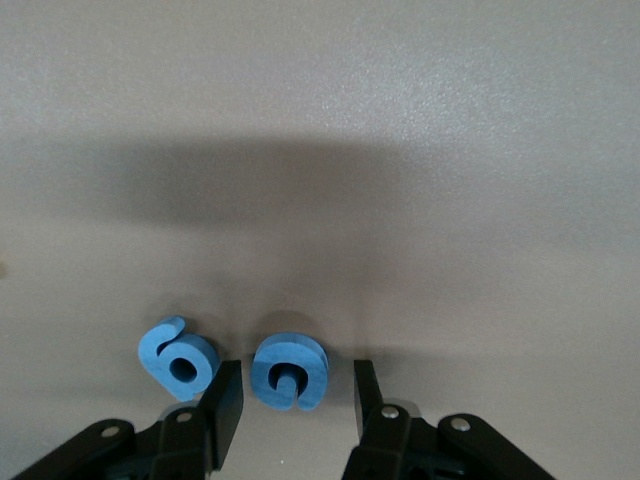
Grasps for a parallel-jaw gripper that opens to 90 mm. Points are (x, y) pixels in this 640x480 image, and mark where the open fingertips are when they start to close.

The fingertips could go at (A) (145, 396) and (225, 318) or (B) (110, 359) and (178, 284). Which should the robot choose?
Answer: A

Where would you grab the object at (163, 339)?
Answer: [[146, 389], [217, 320]]

